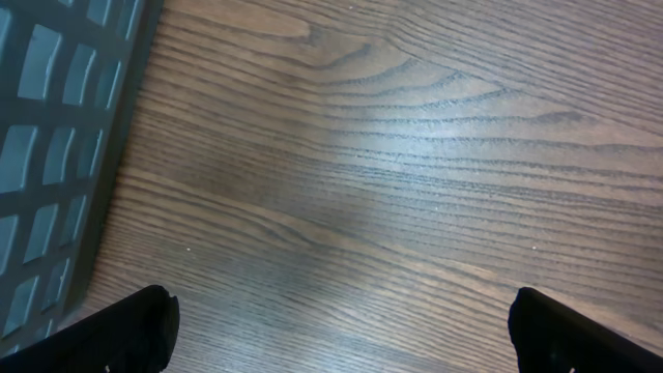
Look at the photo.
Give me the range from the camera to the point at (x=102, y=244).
22.8 centimeters

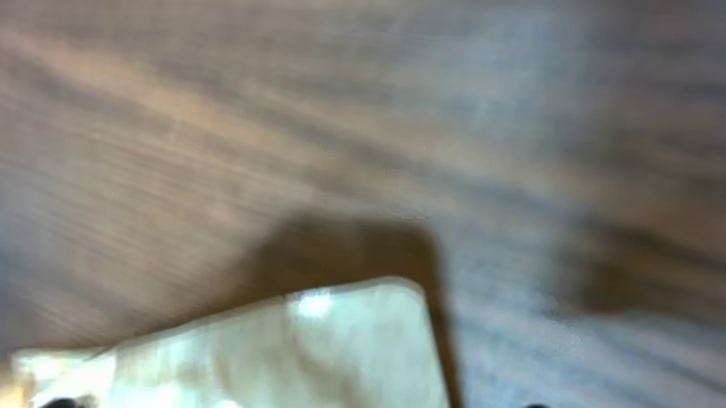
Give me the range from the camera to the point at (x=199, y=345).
14.3 centimeters

